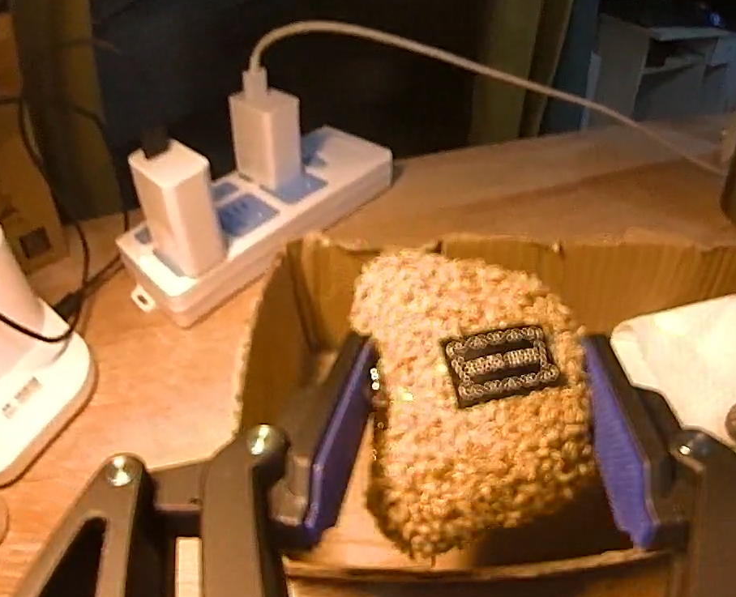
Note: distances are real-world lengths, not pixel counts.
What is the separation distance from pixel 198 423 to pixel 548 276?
0.566ft

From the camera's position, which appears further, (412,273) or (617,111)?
(617,111)

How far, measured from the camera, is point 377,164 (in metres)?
0.329

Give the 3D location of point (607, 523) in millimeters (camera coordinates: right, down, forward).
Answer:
(91, 96, 171)

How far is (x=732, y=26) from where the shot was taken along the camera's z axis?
106.5 cm

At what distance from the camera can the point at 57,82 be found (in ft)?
0.966

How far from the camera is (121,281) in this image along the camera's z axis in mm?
283

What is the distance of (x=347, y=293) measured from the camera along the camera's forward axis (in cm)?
21.3

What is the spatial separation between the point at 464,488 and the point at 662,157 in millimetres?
420

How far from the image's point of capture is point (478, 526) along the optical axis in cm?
9.1

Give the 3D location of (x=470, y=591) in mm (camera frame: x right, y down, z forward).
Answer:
(32, 112, 162)

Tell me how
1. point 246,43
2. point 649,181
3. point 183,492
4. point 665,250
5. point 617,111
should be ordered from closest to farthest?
point 183,492, point 665,250, point 649,181, point 246,43, point 617,111

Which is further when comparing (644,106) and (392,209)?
(644,106)

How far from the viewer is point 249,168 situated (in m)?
0.309

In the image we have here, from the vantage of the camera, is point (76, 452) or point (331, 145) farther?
point (331, 145)

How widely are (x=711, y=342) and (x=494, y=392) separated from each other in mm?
146

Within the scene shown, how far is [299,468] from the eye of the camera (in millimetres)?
77

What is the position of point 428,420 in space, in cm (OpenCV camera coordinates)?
(1.1, 2.5, 9.8)

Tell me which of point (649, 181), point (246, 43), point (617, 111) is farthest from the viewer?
point (617, 111)

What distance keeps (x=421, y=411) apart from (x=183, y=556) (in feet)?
0.463

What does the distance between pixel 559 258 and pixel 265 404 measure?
13.2cm

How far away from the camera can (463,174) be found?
14.41 inches

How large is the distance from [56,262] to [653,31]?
1132 mm
